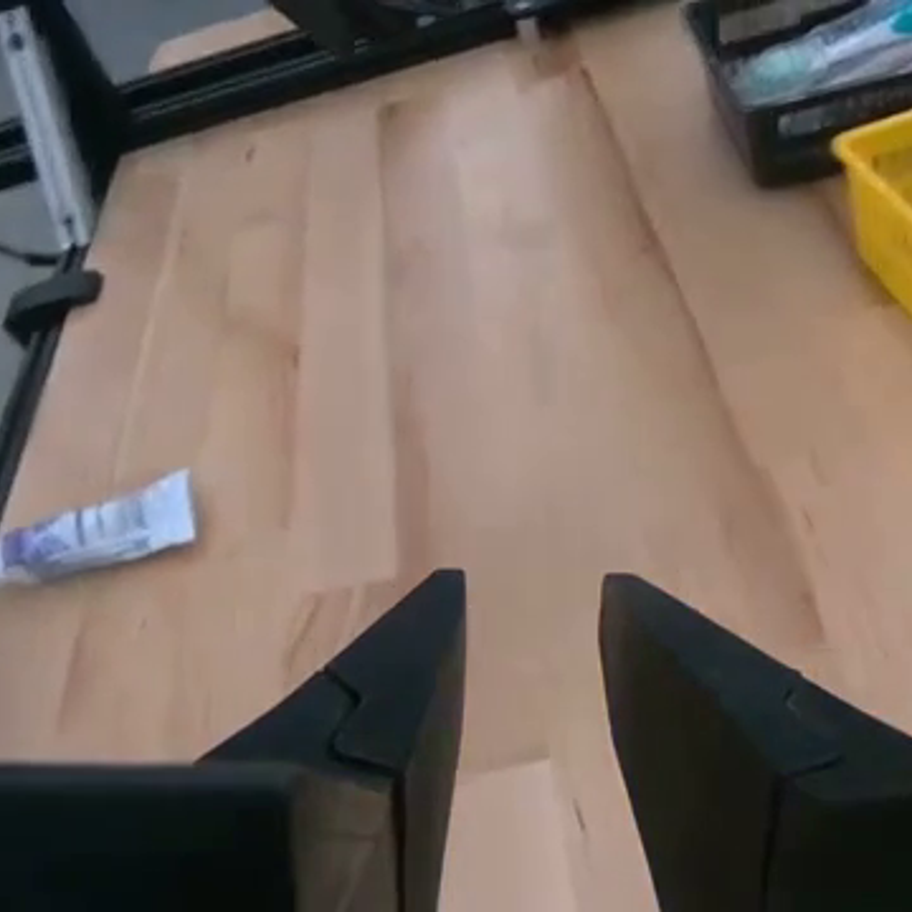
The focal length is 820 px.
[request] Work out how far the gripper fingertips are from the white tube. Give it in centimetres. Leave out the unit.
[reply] 29.1
